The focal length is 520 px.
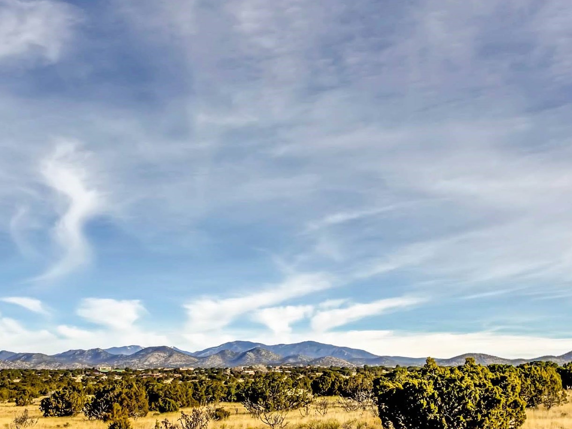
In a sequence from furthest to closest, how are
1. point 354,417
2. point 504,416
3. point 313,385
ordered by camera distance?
point 313,385
point 354,417
point 504,416

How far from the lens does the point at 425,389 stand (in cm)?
2115

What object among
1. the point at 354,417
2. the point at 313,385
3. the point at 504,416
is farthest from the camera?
the point at 313,385

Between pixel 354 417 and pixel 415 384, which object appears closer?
pixel 415 384

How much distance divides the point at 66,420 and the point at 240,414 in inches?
565

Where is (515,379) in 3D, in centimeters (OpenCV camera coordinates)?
(959, 699, 2176)

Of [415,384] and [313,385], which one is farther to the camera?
[313,385]

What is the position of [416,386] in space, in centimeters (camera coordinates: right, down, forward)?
(542, 728, 2149)

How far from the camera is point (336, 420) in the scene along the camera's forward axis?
33.2 m

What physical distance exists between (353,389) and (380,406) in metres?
39.6

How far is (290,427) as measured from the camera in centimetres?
3157

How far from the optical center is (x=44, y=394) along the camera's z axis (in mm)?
65176

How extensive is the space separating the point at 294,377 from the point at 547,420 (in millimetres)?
50421

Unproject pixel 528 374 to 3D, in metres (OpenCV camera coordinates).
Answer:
(18.52, 12.42, 39.97)

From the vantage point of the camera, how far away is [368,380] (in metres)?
65.4

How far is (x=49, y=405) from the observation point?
1794 inches

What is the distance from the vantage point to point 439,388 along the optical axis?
21.5 metres

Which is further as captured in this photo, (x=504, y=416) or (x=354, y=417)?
(x=354, y=417)

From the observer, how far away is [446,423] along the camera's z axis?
2028 cm

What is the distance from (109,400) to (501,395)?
32.0 m

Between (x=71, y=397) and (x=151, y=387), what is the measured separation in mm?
9680

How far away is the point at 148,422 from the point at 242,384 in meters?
26.5

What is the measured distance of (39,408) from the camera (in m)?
53.5
